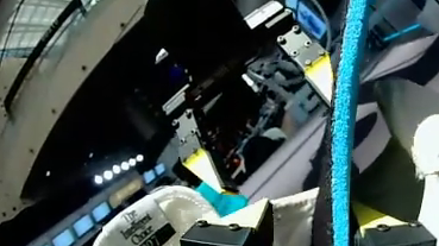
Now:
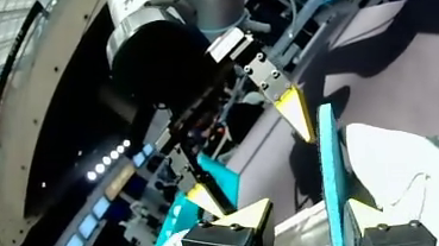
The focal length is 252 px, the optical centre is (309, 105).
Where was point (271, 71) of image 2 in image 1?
[305, 42]
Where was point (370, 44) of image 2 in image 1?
[401, 75]
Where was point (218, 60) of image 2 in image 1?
[252, 26]
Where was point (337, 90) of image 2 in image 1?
[364, 117]
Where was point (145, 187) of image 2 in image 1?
hidden
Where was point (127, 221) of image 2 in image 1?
hidden
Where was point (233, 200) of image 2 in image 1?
hidden
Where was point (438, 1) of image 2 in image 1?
out of view
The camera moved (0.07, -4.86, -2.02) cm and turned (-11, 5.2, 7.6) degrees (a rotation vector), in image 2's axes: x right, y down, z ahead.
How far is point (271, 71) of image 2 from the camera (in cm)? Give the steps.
Match in image 1: (305, 42)
Lens distortion: small
With the camera's turn undone = (305, 42) rotated by (11, -5.2, -7.6) degrees = (269, -10)
Shift in y = -10 − 71 = -81 px
Pixels from centre = -10 − 105 = -115 px
Depth = (focal length × move down − pixels from centre × move ahead) / shift = (252 × (-4.86) − (-115) × (-2.02)) / (-81) = (-1224.72 − 232.3) / (-81) = -1457.02 / (-81) = 18.0 cm
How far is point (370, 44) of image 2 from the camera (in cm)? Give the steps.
Match in image 1: (401, 75)
Lens distortion: small
With the camera's turn undone = (401, 75) rotated by (11, -5.2, -7.6) degrees = (371, 15)
Shift in y = 15 − 44 = -29 px
Pixels from centre = 15 − 105 = -90 px
Depth = (focal length × move down − pixels from centre × move ahead) / shift = (252 × (-4.86) − (-90) × (-2.02)) / (-29) = (-1224.72 − 181.8) / (-29) = -1406.52 / (-29) = 48.5 cm
